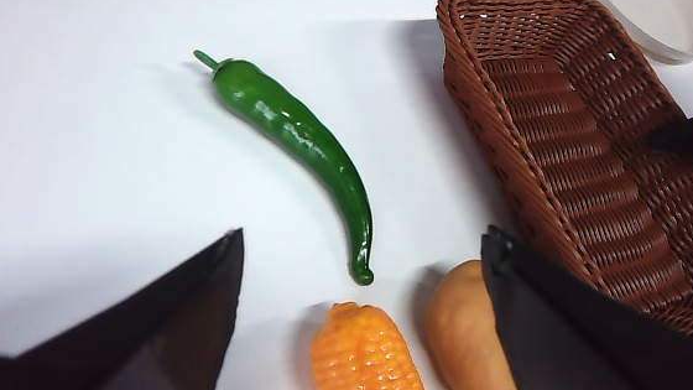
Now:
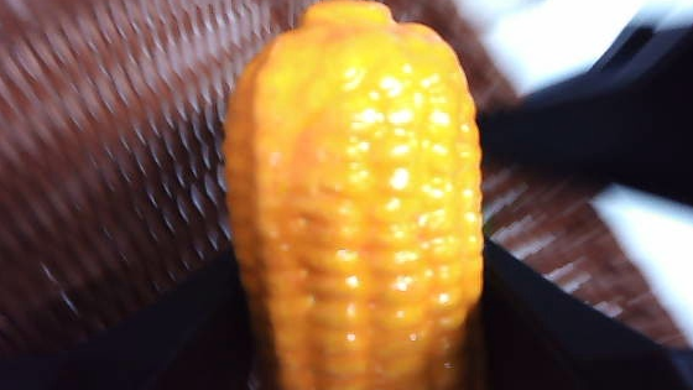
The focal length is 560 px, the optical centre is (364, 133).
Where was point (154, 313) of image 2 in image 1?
on the gripper
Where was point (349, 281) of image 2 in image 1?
out of view
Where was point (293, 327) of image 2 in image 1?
out of view
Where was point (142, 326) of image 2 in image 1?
on the gripper
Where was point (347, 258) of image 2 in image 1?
out of view
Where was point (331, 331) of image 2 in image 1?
out of view
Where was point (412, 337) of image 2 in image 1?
out of view
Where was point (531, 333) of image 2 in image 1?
on the gripper
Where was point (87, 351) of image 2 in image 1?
on the gripper
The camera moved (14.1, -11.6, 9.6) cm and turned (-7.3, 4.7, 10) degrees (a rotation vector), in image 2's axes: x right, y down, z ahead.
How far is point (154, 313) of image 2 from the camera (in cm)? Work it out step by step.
Match in image 1: it moves with the camera, so can't triangulate
Depth ≈ 11.4 cm
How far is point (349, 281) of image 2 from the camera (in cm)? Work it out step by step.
Match in image 1: out of view, so can't triangulate
Depth ≈ 11.3 cm
